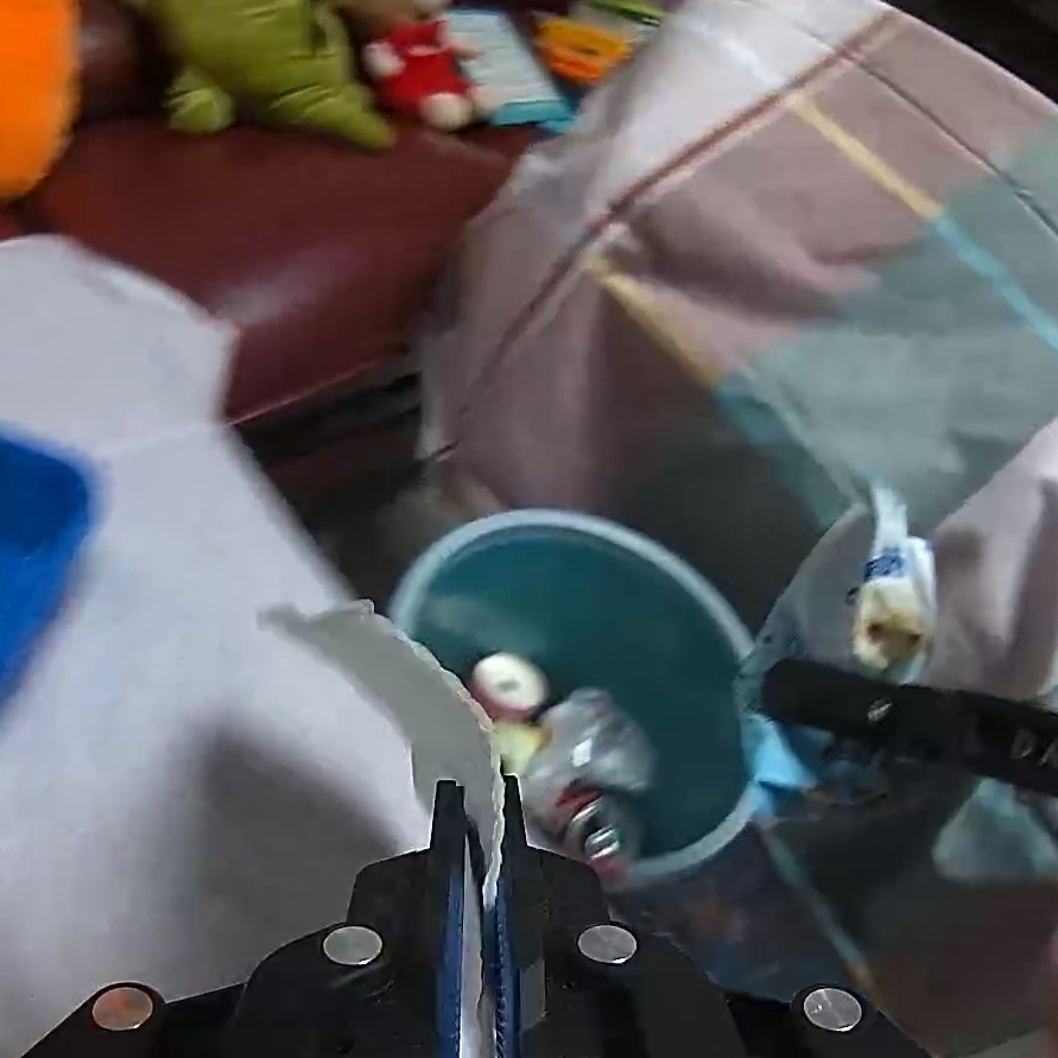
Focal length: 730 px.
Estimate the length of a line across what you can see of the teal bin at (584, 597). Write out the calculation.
Real size ~ 23.3 cm
Edge pixels: (476, 522), (750, 819)
Size in pixels = sqrt((750 - 476)**2 + (819 - 522)**2) = 404 px
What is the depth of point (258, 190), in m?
0.630
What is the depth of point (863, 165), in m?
0.371
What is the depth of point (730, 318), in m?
0.425
